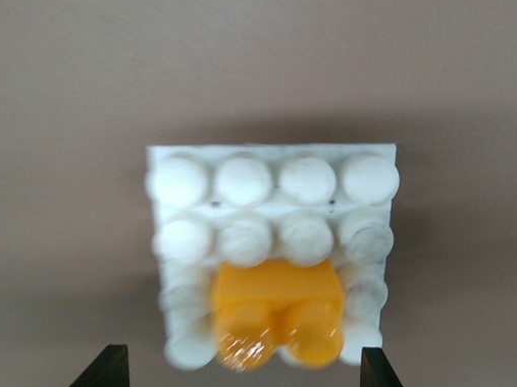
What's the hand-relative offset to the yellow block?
right: 1.2 centimeters, then up: 1.6 centimeters, then forward: 2.6 centimeters

